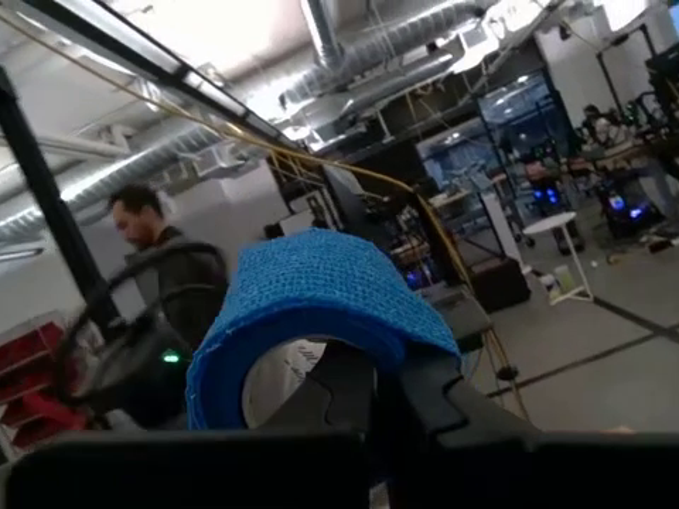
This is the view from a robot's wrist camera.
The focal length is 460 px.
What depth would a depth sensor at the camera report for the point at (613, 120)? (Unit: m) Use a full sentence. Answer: The camera's distance to the point at (613, 120) comes out to 4.49 meters.
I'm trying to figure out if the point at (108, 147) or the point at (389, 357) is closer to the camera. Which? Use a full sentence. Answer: Of the point at (108, 147) and the point at (389, 357), nearest the camera position is the point at (389, 357).
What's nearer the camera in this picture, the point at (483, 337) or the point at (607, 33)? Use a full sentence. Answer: The nearer to the camera, of the point at (483, 337) and the point at (607, 33), is the point at (483, 337).
